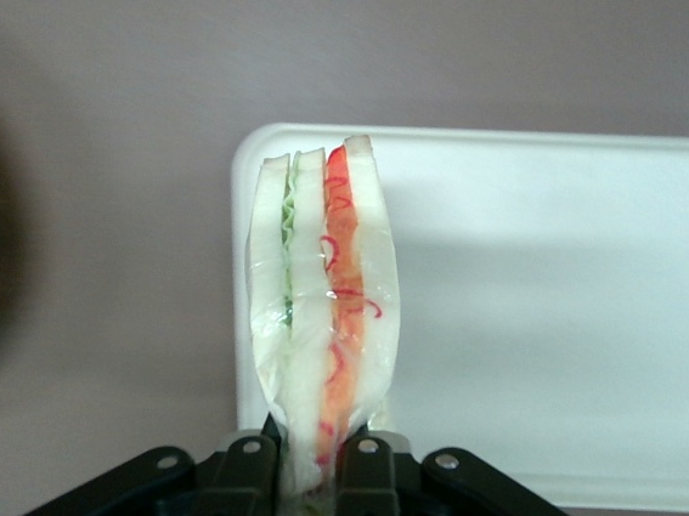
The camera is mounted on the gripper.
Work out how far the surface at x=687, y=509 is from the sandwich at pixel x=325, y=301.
About 374 millimetres.
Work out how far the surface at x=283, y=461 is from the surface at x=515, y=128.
About 255 millimetres.
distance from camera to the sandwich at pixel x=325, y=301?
About 149 millimetres.
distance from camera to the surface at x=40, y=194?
About 322 millimetres.
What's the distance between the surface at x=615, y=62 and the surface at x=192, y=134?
About 273 millimetres.
